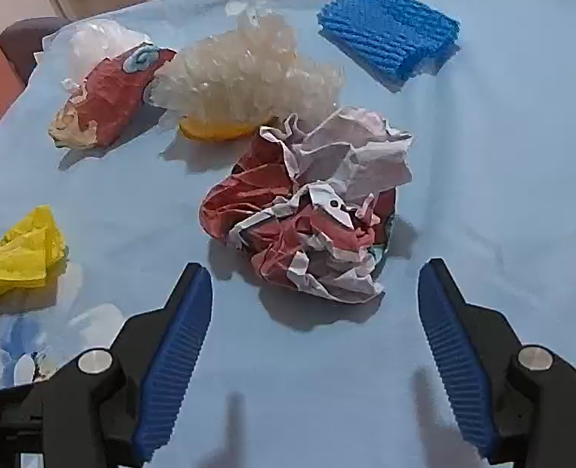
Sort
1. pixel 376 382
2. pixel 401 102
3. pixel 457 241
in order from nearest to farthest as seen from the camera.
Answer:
pixel 376 382 → pixel 457 241 → pixel 401 102

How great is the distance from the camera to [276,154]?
181 millimetres

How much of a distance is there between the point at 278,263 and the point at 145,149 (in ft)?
0.49

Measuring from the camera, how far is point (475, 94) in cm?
21.1

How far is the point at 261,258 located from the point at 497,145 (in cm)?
11.5

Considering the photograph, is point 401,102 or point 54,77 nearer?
point 401,102

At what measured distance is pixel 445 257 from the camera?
168 millimetres

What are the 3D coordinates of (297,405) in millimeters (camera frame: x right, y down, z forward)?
(3, 59, 153)

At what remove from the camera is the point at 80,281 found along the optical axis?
0.22 m

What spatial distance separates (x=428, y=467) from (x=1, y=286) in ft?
0.70

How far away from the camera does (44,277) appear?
0.20 meters

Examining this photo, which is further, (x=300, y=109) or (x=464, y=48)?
(x=464, y=48)

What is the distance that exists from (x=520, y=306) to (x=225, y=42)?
17.2 cm

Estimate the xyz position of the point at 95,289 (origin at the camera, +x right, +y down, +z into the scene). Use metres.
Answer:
(-0.093, 0.030, 0.212)

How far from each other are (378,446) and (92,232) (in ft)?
0.59

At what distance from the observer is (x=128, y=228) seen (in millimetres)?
231

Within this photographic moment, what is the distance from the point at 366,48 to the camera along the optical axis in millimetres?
244

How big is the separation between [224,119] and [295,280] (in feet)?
0.35

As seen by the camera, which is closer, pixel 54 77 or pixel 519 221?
pixel 519 221

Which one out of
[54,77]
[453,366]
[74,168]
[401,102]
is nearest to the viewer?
[453,366]

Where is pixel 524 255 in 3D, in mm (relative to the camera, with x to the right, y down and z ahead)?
(87, 10, 157)

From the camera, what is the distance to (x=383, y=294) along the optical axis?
0.17 meters

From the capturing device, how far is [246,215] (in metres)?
0.18
